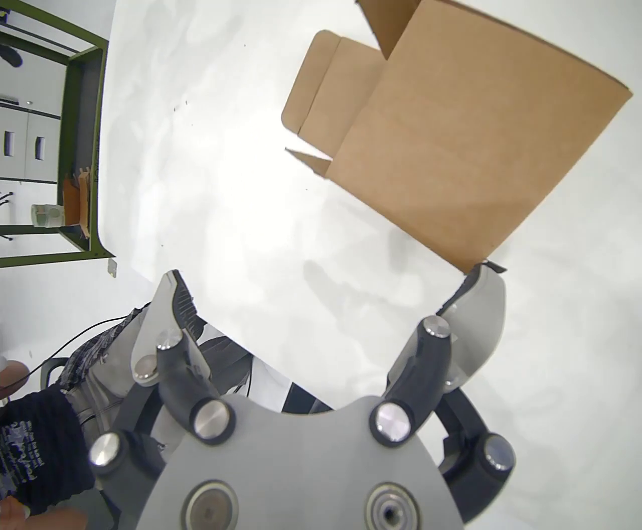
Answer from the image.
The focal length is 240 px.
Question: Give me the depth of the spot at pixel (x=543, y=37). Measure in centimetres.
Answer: 12.6 centimetres.

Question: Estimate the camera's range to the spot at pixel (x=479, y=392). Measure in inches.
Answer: 6.8 inches.

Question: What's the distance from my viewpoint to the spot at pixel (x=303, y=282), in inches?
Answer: 9.3 inches.

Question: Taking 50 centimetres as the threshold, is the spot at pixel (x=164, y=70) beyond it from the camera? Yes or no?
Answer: No.

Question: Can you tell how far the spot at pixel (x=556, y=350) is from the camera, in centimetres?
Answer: 14.5 centimetres.

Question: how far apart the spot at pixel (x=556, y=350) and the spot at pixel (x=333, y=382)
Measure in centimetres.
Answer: 18.3 centimetres.

